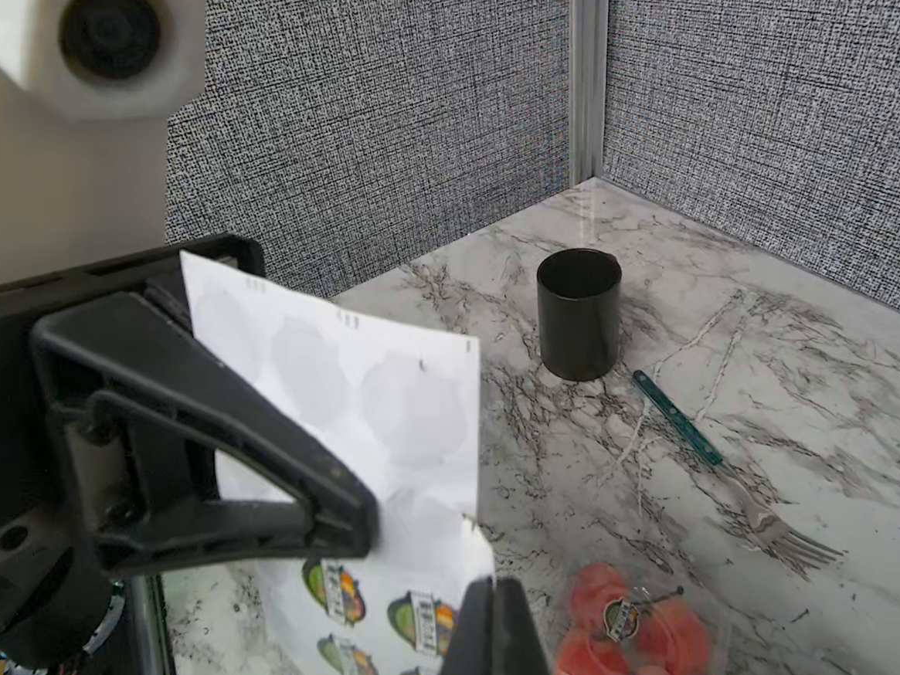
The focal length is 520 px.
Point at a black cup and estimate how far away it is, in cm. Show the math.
Location: (578, 277)
Edges: (538, 314), (618, 314)
Size in pixels = 618 - 538 = 80 px
Actual size ≈ 7.5 cm
Depth = focal length · actual size / size in pixels = 520 · 7.5 / 80 = 48.8 cm
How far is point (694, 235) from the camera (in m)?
0.73
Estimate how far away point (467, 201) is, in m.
0.84
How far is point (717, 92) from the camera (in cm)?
68.5
